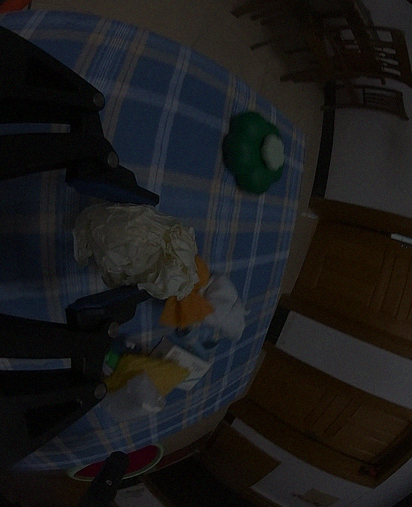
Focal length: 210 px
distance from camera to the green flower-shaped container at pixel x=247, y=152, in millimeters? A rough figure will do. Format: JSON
{"estimate_mm": 188}

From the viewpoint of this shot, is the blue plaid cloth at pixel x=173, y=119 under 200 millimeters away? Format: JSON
{"estimate": true}

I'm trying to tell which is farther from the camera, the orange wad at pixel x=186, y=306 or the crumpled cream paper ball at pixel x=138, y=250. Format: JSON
{"estimate": "orange wad"}

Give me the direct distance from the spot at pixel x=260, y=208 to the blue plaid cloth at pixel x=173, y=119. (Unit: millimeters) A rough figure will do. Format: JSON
{"estimate_mm": 160}

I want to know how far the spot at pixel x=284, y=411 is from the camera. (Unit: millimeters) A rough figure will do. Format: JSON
{"estimate_mm": 1659}

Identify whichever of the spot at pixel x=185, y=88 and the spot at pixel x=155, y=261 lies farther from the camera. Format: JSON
{"estimate": "spot at pixel x=185, y=88"}

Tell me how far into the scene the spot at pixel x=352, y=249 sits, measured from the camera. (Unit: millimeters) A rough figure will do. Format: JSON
{"estimate_mm": 1581}

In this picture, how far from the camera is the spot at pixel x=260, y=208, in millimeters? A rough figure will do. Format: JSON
{"estimate_mm": 265}

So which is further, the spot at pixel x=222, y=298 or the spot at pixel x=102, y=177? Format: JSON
{"estimate": "spot at pixel x=222, y=298"}

